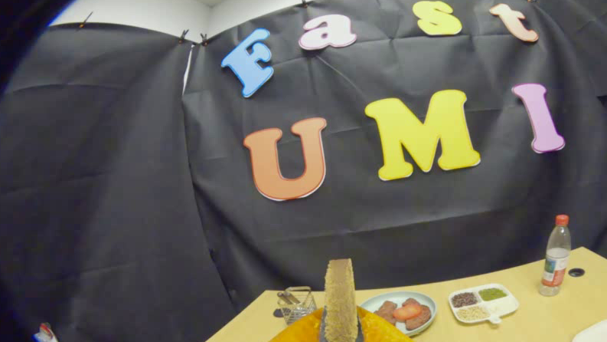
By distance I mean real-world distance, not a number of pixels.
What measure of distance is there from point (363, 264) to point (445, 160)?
0.498 metres

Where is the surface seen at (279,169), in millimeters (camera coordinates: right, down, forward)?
(-87, -9, 896)

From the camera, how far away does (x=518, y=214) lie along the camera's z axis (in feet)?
1.972

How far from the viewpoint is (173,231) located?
810mm

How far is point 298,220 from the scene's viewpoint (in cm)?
85.5

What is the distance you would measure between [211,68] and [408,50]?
2.781ft

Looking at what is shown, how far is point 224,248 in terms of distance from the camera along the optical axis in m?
0.925

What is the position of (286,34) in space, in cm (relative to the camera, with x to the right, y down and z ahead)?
(-10.6, -67.4, 90.7)

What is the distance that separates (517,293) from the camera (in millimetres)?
357

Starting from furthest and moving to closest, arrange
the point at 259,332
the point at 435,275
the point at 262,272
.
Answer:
the point at 262,272 > the point at 435,275 > the point at 259,332

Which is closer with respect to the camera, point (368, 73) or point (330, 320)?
point (330, 320)

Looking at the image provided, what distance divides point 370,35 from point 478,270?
1.099 m

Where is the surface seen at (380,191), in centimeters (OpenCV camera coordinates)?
(25.2, 7.5, 78.7)

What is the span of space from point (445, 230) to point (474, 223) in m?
0.110

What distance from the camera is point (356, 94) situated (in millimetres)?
827

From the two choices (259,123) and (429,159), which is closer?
(429,159)

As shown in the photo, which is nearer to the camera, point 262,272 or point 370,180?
point 370,180

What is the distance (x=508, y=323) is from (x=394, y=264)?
479 millimetres

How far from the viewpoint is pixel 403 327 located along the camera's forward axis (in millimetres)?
401

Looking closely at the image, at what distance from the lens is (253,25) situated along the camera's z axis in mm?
952

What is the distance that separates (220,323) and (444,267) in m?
0.929

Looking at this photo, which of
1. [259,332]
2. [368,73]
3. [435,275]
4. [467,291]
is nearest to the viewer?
[467,291]

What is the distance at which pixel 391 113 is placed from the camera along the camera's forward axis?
788 mm
